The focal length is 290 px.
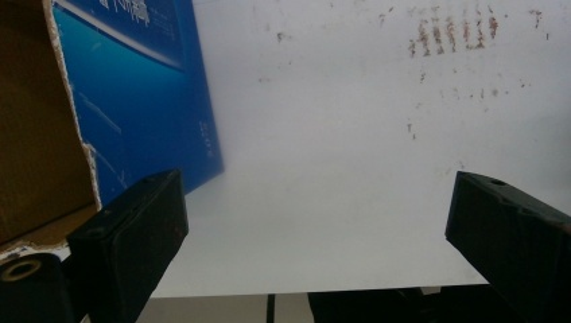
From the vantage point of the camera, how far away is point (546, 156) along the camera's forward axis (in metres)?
0.26

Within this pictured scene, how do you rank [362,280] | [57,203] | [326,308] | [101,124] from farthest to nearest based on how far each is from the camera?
[326,308] → [362,280] → [57,203] → [101,124]

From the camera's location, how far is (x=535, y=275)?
6.4 centimetres

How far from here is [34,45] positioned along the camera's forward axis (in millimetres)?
208

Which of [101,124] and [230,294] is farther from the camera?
[230,294]

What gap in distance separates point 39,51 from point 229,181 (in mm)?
179

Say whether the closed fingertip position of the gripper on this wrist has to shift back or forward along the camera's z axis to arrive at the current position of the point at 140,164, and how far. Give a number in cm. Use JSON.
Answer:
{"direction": "forward", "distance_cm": 4.9}

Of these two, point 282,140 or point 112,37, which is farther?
point 282,140

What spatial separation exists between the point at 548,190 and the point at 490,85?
112mm

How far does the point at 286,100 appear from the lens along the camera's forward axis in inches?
10.83

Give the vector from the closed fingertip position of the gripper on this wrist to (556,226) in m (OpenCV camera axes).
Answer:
(0.047, 0.006, -0.053)

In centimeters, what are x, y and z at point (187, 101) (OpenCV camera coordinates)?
(-7.8, -4.8, 23.3)

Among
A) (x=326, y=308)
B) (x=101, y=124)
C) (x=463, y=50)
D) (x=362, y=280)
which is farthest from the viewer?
(x=326, y=308)

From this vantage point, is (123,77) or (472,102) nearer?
(123,77)

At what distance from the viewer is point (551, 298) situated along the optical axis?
0.202ft

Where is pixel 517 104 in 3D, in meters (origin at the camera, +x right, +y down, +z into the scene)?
(0.203, -0.051, 0.254)

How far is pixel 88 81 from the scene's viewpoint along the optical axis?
132 mm

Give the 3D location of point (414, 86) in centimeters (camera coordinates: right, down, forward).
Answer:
(11.5, -6.7, 26.1)

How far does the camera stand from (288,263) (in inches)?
12.07

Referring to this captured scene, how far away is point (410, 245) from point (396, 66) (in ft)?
0.57

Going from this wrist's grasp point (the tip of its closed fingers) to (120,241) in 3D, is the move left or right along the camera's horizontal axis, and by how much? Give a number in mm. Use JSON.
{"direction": "left", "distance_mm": 45}

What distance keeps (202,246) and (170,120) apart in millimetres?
165

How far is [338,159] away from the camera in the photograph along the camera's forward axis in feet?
0.92

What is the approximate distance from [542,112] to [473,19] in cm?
10.1

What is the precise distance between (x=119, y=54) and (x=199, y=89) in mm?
104

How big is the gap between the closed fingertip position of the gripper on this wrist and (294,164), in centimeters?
17.3

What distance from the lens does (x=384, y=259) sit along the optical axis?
0.29 metres
